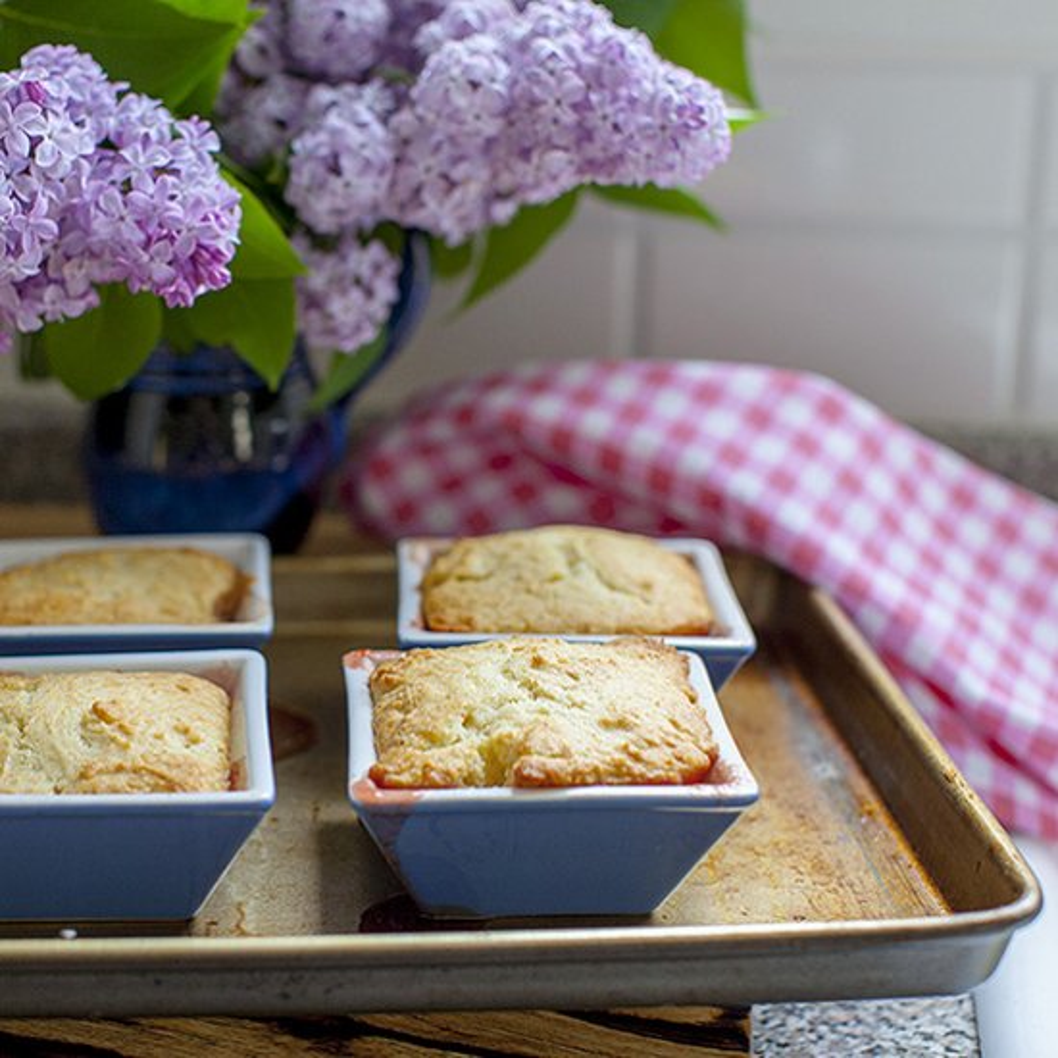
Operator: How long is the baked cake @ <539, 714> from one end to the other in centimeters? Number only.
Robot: 10.3
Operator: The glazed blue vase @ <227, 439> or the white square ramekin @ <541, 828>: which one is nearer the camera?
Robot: white square ramekin
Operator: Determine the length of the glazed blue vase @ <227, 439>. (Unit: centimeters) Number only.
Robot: 15.4
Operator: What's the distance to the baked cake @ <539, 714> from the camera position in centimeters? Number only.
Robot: 78.4
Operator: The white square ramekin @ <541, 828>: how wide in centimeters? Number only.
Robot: 10.8
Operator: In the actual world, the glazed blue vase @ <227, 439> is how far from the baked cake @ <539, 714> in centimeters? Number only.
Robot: 23.6
